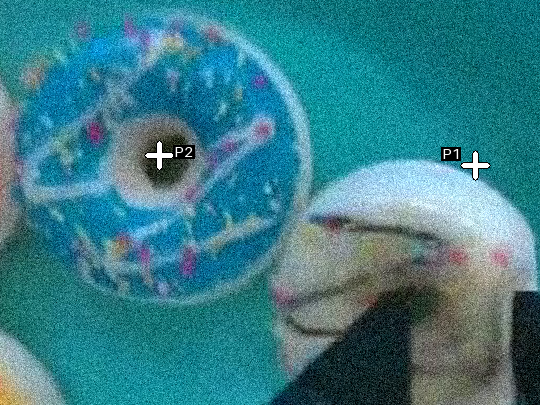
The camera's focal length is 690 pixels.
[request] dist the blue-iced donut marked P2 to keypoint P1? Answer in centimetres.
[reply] 5.5
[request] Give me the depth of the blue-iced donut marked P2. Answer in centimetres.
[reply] 12.4
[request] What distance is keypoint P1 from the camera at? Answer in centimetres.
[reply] 11.9
